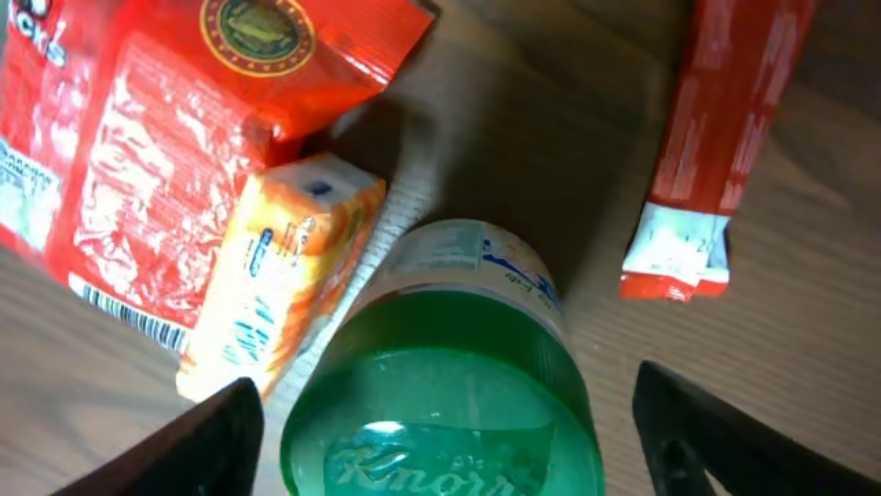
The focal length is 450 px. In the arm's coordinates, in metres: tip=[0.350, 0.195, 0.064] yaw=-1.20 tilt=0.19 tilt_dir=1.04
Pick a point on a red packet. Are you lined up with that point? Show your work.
Red packet: pixel (738, 61)
Spot straight below the gripper: (435, 410)
Error right in the image ≈ 0.076 m
Error up in the image ≈ 0.074 m
Image right, in the arm's axes = (cos(yaw), sin(yaw)) = (cos(-1.20), sin(-1.20)) = (0.362, -0.932)
Image up, in the arm's axes = (-sin(yaw), cos(yaw)) = (0.932, 0.362)
Move = error right × image right + error up × image up = 0.076 × (0.362, -0.932) + 0.074 × (0.932, 0.362) = (0.096, -0.044) m
Goal = tip + move = (0.350, 0.195) + (0.096, -0.044) = (0.446, 0.151) m
Length of the move = √(0.096² + (-0.044)²) = 0.106 m
Lined up (within 0.02 m)? 0.106 ≥ 0.02, so no
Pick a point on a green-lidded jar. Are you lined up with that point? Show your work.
Green-lidded jar: pixel (442, 408)
Spot straight below the gripper: (435, 410)
Error right in the image ≈ 0.002 m
Error up in the image ≈ 0.009 m
Image right, in the arm's axes = (cos(yaw), sin(yaw)) = (cos(-1.20), sin(-1.20)) = (0.362, -0.932)
Image up, in the arm's axes = (-sin(yaw), cos(yaw)) = (0.932, 0.362)
Move = error right × image right + error up × image up = 0.002 × (0.362, -0.932) + 0.009 × (0.932, 0.362) = (0.009, 0.001) m
Goal = tip + move = (0.350, 0.195) + (0.009, 0.001) = (0.359, 0.196) m
Length of the move = √(0.009² + 0.001²) = 0.009 m
Lined up (within 0.02 m)? 0.009 < 0.02, so yes
